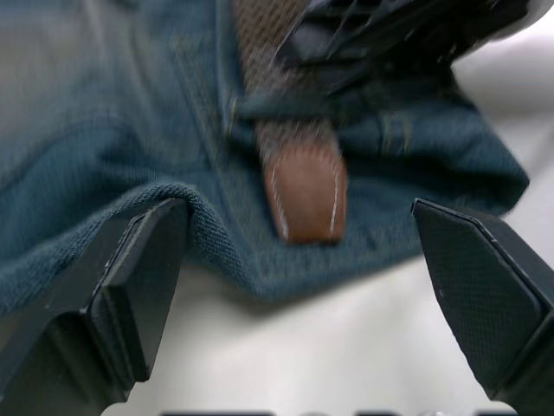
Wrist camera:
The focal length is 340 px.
front-most of the surface at 276,68, the surface at 39,253: the surface at 39,253
depth order the surface at 215,381 vs the surface at 262,197 - farther: the surface at 262,197
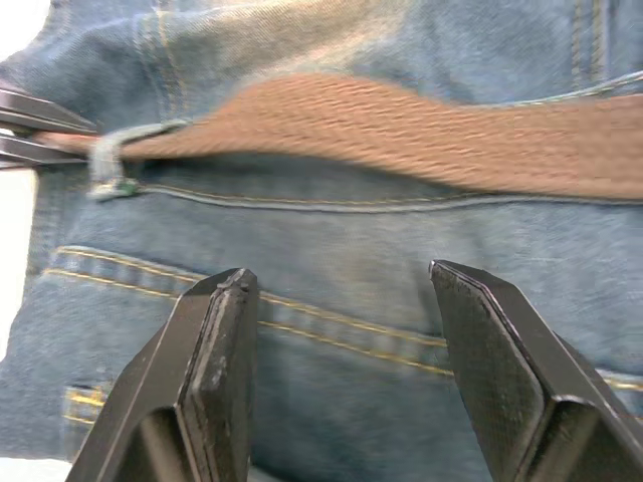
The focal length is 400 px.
front-most of the surface at 208,392, the surface at 479,194: the surface at 208,392
depth order the surface at 538,179 vs the surface at 185,365 - farther: the surface at 538,179
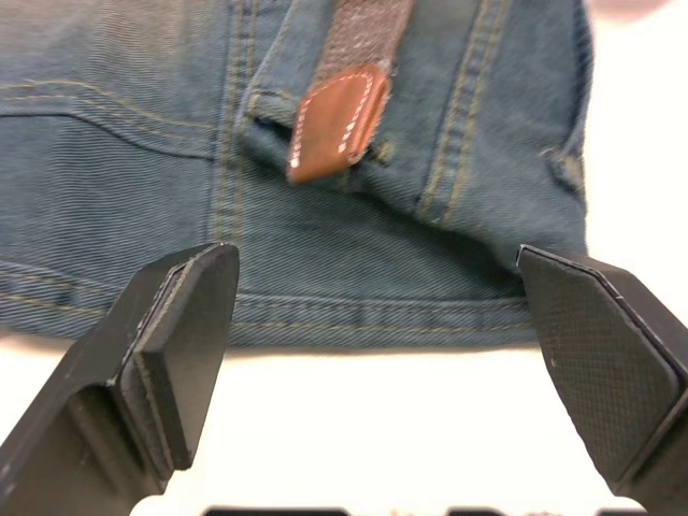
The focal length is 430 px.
front-most of the surface at 411,203, the surface at 550,316: the surface at 550,316
depth order the surface at 547,254 vs the surface at 229,29 - farther: the surface at 229,29
